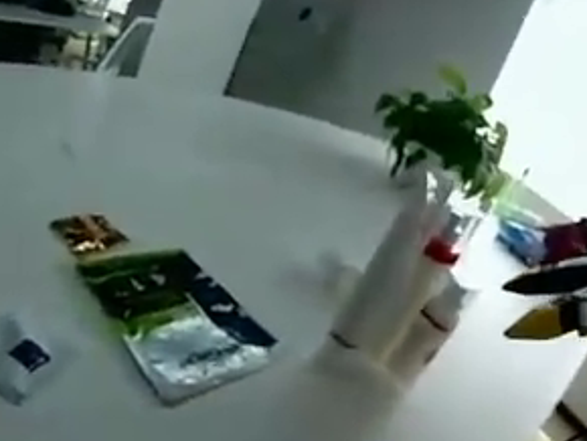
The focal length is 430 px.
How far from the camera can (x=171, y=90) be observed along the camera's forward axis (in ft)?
3.646

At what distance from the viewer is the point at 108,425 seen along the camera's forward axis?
0.216 metres

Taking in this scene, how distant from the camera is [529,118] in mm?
2279

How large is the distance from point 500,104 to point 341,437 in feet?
8.635

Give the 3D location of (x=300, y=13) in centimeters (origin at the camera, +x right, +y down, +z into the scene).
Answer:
(7.6, -177.9, 335.9)

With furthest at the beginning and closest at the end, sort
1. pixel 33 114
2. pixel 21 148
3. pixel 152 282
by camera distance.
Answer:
pixel 33 114 > pixel 21 148 > pixel 152 282

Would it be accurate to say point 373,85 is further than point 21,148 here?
Yes

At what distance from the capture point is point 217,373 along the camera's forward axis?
0.953 feet

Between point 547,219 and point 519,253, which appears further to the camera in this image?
point 547,219

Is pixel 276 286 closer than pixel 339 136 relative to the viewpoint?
Yes

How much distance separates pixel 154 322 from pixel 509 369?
436 mm

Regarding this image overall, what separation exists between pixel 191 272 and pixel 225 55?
295.1 cm

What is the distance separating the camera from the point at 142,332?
29.4 cm

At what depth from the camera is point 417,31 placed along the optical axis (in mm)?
2730

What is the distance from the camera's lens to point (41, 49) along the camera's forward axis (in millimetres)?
3059

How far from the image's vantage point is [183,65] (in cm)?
284.6

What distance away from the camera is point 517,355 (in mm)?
526

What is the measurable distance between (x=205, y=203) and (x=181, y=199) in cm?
3.2

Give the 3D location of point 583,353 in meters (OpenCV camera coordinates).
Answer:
(0.573, 0.236, 0.666)

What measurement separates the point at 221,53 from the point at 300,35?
78.2cm

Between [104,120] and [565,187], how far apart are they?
7.835 ft

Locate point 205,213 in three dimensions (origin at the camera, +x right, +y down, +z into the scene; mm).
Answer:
(-107, -10, 514)

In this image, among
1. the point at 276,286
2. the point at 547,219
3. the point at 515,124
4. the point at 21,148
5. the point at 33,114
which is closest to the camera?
the point at 276,286
